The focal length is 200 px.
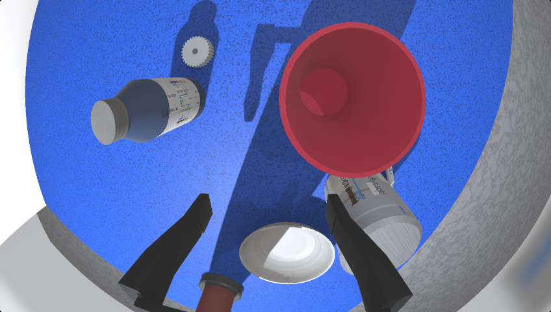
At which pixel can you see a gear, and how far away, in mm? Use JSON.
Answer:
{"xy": [201, 54], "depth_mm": 174}

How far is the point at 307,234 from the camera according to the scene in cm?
25.6

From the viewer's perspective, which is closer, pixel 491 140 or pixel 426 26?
pixel 426 26

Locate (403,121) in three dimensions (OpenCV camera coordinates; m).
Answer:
(0.076, -0.020, 0.099)

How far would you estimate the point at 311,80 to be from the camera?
7.27 inches

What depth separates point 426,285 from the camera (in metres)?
1.249

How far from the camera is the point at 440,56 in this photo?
158 millimetres

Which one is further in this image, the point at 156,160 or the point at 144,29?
the point at 156,160

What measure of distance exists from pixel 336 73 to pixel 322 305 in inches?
17.69

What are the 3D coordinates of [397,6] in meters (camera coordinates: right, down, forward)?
(0.138, -0.168, 0.145)

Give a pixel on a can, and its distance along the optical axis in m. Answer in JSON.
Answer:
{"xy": [378, 215], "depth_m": 0.123}

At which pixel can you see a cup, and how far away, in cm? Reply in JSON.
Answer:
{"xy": [352, 100], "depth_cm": 17.4}

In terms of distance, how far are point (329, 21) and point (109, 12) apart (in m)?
0.310

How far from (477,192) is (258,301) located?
1.561 metres

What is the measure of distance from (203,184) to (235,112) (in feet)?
0.344

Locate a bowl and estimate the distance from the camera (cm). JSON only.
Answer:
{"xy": [286, 253], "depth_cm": 27.3}

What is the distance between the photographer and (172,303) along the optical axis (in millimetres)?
1663

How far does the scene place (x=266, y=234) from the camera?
0.261 metres

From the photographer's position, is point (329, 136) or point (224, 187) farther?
point (224, 187)

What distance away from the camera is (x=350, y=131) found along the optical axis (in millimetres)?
146

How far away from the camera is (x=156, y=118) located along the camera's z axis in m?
0.124

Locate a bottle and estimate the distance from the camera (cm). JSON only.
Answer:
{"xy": [147, 109], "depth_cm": 11.5}
